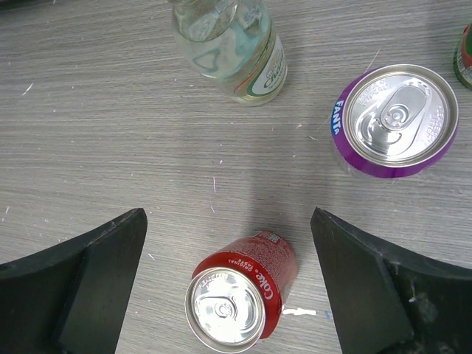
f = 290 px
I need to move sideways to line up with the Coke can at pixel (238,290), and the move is 0.6 cm to the right.
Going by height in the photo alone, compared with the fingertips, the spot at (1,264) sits lower.
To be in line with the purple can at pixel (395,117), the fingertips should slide 8.8 cm to the right.
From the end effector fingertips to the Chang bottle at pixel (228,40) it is 10.6 cm.
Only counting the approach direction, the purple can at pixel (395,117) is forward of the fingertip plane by 3.9 cm.
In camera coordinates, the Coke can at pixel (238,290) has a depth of 17.5 cm.
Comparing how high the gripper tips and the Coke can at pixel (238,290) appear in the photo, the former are higher.
